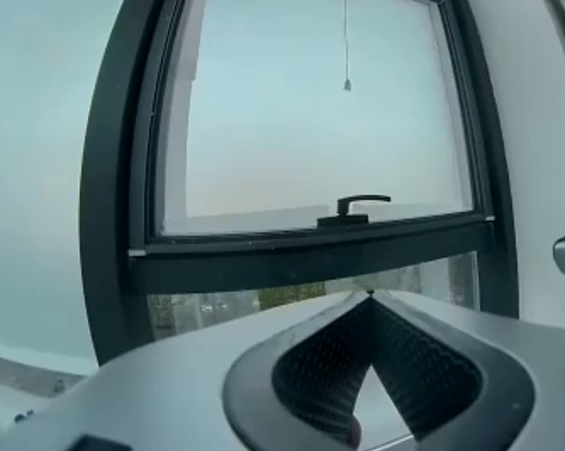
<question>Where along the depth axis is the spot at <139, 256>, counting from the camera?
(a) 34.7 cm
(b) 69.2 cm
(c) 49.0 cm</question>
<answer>(c) 49.0 cm</answer>
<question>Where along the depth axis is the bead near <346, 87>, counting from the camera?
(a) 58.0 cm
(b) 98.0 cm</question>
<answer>(a) 58.0 cm</answer>
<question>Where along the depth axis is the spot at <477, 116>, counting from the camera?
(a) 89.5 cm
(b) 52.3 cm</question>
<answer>(b) 52.3 cm</answer>
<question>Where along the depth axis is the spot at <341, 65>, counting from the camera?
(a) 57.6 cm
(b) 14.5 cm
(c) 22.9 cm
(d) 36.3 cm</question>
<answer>(a) 57.6 cm</answer>
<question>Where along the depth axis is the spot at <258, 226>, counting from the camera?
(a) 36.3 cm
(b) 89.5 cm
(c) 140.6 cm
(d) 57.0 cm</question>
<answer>(d) 57.0 cm</answer>
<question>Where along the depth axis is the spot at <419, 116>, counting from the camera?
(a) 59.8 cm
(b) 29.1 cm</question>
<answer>(a) 59.8 cm</answer>
